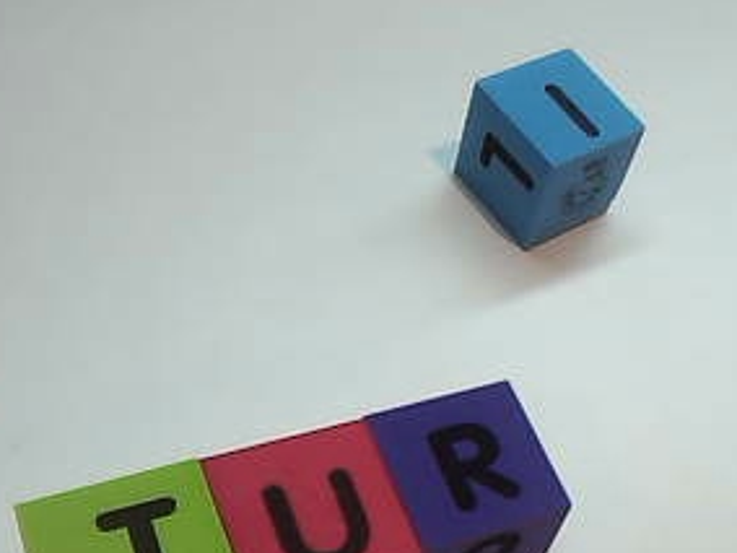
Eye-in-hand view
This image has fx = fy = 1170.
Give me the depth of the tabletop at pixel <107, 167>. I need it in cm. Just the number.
49.0
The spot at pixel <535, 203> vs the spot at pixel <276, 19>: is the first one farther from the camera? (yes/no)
no
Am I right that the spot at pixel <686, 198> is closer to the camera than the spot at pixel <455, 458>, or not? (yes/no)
no
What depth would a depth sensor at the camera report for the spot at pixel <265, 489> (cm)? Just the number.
35.1
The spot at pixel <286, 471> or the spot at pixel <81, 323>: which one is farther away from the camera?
spot at pixel <81, 323>
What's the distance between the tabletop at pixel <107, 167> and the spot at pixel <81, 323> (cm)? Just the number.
7.5
